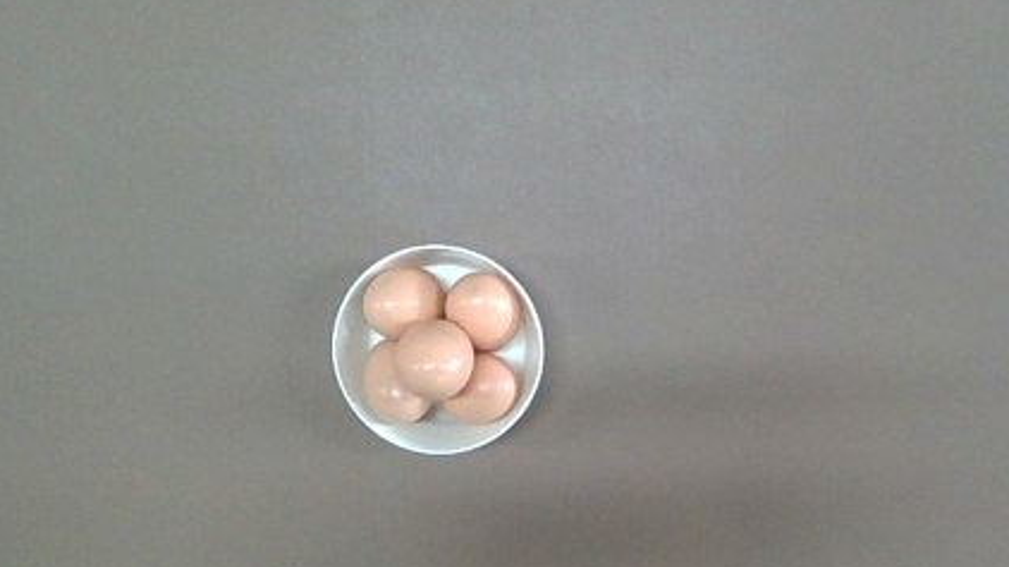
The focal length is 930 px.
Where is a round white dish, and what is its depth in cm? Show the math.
Position in the image: (347, 355)
Edge pixels: (331, 350), (546, 350)
Size in pixels = 546 − 331 = 215 px
Physical size ≈ 12.3 cm
Distance from the camera = focal length × physical size ÷ size in pixels = 930 × 12.3 ÷ 215 = 53.2 cm
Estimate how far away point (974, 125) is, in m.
0.553
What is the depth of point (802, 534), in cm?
58.6
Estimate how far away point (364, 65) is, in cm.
54.2
